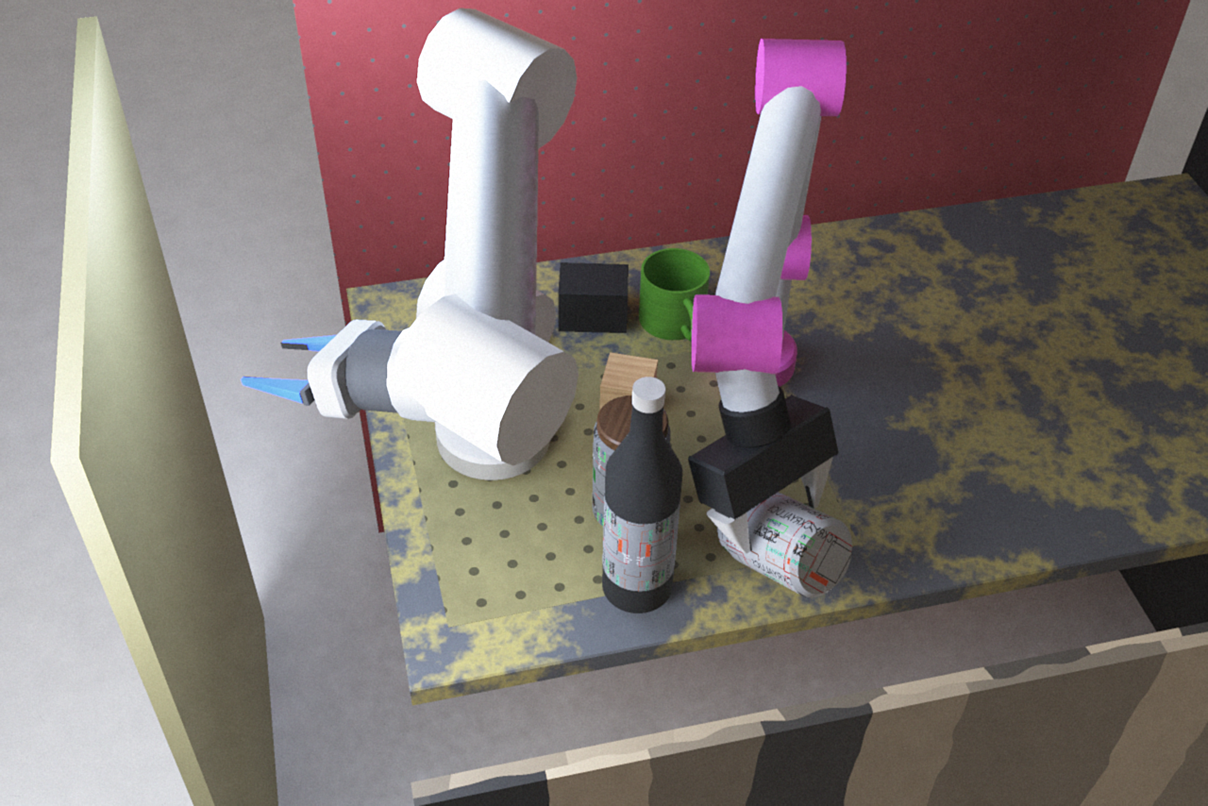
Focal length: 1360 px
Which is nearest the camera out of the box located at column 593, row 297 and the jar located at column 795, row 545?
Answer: The jar
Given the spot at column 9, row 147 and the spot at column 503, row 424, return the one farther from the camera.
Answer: The spot at column 9, row 147
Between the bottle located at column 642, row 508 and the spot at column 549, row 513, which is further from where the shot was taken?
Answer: The spot at column 549, row 513
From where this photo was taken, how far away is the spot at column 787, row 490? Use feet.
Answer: 5.1 feet
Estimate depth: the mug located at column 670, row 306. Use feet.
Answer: 5.5 feet
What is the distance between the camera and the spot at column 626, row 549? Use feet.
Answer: 4.5 feet
